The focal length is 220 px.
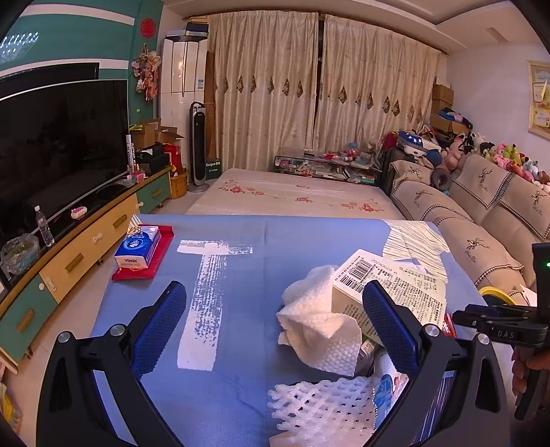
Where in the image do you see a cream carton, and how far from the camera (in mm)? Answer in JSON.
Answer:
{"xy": [390, 285], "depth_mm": 174}

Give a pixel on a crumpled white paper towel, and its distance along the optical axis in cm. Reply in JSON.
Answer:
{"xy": [319, 321], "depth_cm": 14.9}

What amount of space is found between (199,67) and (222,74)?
406 mm

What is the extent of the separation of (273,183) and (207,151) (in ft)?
3.080

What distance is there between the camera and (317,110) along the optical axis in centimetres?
243.9

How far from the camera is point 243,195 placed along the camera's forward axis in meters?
1.815

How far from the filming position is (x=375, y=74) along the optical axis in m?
2.004

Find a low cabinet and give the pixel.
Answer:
(82, 246)

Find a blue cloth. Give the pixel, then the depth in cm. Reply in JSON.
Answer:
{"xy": [238, 328], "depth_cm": 21.5}

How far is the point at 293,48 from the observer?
199.9 centimetres

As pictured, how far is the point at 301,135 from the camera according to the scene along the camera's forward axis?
262.0 cm

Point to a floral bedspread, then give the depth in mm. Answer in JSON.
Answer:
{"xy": [294, 196], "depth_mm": 1874}

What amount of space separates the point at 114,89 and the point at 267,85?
5.691 ft

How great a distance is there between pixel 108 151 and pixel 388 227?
1.880 meters

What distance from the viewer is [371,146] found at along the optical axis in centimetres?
249.9

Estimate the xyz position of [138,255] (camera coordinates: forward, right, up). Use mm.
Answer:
(252, -184, -43)

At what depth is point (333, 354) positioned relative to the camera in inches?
5.83

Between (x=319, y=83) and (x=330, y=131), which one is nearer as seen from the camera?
(x=319, y=83)

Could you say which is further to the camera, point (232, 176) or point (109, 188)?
point (232, 176)

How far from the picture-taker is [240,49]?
6.633 feet

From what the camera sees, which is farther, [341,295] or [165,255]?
[165,255]

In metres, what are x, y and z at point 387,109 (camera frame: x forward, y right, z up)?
(2.198, 1.412, 1.421)

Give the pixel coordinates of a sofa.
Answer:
(486, 218)
